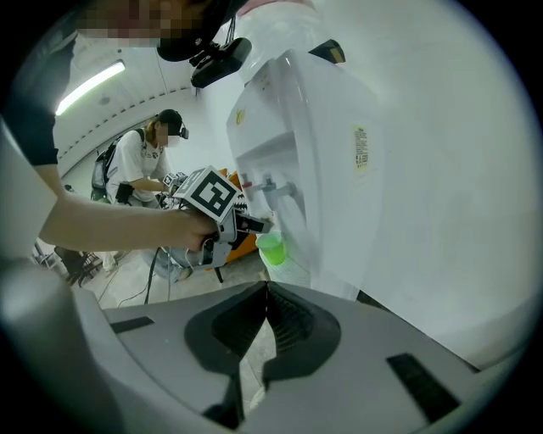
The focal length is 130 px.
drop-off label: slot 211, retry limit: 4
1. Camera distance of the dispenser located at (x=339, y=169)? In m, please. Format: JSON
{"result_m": 0.153}
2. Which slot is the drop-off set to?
Slot 211
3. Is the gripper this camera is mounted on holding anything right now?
No, nothing can be seen held between its black jaws.
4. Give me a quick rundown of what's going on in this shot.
Someone is using a hand-held gripper with a black-and-white marker cube to hold a green cup at a white water dispenser. Another person in a white shirt and dark cap is in the background, in a white room with a ceiling light. The black jaws of the camera's own gripper are at the bottom of the view.
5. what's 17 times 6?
17 times 6 is 102.
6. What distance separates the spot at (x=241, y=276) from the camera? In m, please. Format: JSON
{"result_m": 0.913}
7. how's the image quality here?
Fisheye view, a bit soft, dark corners
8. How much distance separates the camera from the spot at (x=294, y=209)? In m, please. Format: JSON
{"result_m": 0.240}
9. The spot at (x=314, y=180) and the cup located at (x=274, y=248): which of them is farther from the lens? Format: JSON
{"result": "cup located at (x=274, y=248)"}
